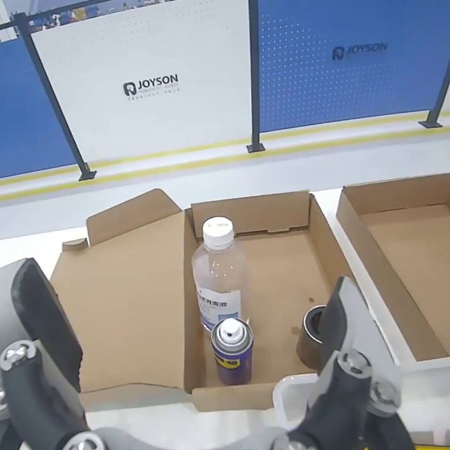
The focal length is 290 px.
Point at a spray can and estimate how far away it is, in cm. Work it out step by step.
Location: (231, 336)
Edges: (214, 351), (252, 351)
Span in the image = 252 - 214 = 38 px
Actual span: about 3.9 cm
Depth = focal length * actual span / span in the image = 290 * 3.9 / 38 = 29.8 cm
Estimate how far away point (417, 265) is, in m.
0.427
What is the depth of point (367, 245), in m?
0.413
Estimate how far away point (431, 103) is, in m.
2.181
